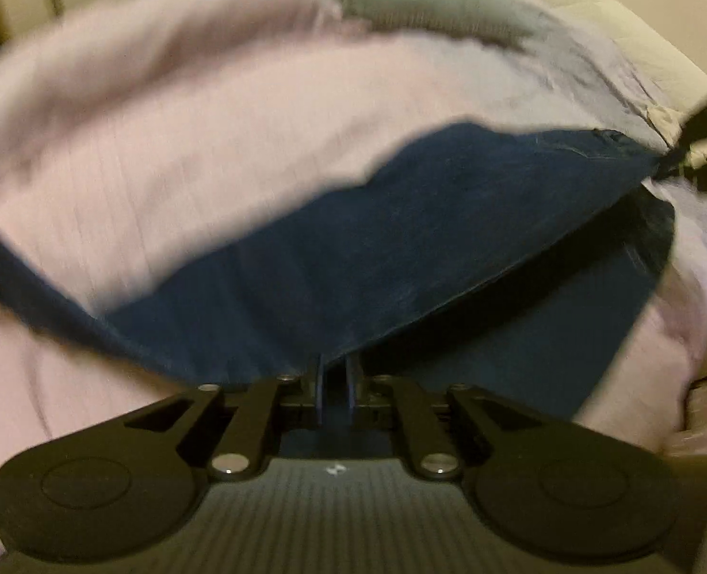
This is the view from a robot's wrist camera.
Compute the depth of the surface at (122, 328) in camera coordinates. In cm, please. 22.6 centimeters.
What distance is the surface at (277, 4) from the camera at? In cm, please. 42.0 centimeters.
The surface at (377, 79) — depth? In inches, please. 16.9 inches.
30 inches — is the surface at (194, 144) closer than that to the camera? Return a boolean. True
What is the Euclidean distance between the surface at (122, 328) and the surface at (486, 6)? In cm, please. 78.5 centimeters.
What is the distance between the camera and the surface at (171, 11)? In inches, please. 13.6 inches.
